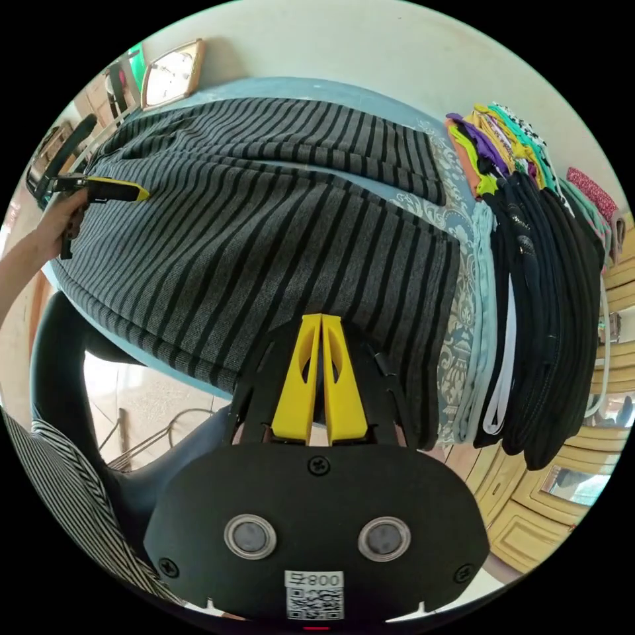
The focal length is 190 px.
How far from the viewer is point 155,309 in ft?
0.515

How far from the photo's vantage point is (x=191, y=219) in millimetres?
188

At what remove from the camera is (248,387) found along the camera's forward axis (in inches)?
2.85

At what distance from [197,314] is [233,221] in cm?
11.9

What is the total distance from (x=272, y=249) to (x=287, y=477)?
19.5 centimetres

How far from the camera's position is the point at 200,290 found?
0.554 feet

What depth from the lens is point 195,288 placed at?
0.168m

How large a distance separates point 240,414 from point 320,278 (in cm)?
15.5

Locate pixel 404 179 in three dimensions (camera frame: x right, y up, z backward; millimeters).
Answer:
(138, 236, -234)

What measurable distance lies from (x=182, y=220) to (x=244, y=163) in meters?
0.125

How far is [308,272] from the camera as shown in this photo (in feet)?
0.626

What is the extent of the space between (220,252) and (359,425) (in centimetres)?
20.4

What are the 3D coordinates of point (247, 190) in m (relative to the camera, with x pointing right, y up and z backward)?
(-0.098, 0.177, -0.201)

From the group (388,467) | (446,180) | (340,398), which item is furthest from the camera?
(446,180)

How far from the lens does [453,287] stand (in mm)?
208

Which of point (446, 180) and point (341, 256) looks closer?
point (341, 256)

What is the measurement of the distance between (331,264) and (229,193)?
0.577ft

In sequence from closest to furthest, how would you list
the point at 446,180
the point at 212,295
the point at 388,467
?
the point at 388,467 → the point at 212,295 → the point at 446,180

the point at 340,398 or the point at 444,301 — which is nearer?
the point at 340,398

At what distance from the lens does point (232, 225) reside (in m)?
0.189

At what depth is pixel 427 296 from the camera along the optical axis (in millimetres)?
203

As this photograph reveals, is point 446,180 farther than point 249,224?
Yes

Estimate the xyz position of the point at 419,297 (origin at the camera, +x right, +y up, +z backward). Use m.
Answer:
(0.118, 0.030, -0.202)
